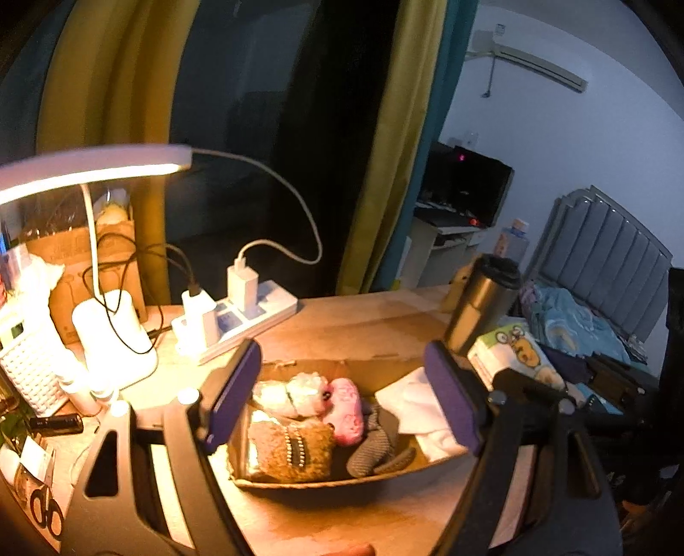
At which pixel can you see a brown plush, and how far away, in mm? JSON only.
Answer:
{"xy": [291, 445], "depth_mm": 178}

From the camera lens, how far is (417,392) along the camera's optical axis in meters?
0.269

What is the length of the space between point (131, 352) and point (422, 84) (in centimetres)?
105.6

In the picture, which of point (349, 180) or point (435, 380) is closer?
point (435, 380)

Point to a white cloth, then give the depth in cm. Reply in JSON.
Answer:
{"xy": [419, 406], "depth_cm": 25.3}

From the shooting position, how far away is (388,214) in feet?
3.173

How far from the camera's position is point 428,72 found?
26.72 inches

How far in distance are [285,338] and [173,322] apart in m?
0.166

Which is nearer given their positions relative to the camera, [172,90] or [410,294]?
[172,90]

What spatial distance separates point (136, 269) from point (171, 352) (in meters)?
0.121

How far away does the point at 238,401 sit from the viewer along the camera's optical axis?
0.086 m

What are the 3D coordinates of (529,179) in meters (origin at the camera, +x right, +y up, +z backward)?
(1.413, 0.719, -1.471)

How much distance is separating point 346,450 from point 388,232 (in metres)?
0.853

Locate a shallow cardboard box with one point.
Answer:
(299, 481)

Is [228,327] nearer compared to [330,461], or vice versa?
[330,461]

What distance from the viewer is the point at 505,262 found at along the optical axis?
354 mm

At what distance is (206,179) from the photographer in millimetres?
528

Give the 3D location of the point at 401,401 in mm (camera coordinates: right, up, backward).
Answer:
(69, -139, -263)

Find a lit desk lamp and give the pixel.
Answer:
(86,171)

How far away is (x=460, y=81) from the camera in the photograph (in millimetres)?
1493

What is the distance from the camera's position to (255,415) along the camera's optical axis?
0.222 meters

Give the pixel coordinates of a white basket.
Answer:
[30,368]
